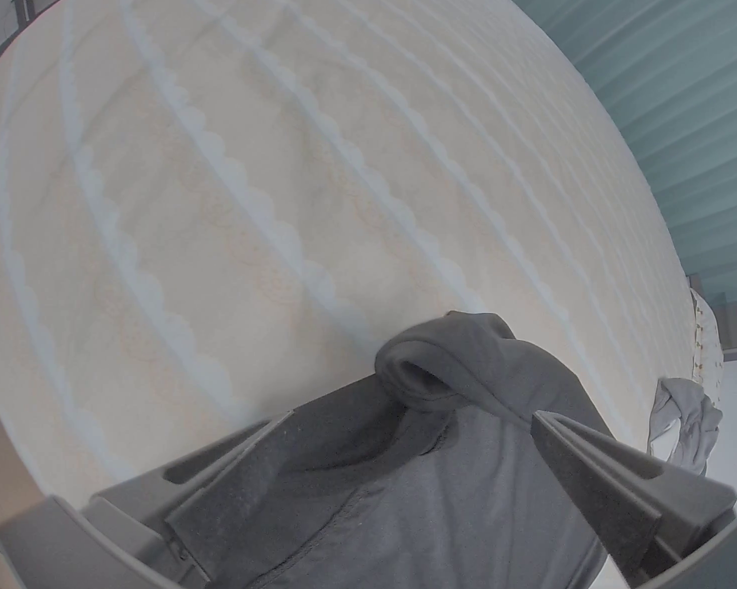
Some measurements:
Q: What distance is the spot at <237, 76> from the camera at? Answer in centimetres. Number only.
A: 15.1
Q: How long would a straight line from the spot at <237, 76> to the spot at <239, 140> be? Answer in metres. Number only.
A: 0.067
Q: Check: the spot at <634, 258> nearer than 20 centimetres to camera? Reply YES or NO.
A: NO
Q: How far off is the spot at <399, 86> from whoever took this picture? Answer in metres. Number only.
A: 0.199
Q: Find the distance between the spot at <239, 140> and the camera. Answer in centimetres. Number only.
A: 14.6
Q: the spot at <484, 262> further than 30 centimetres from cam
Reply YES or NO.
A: NO
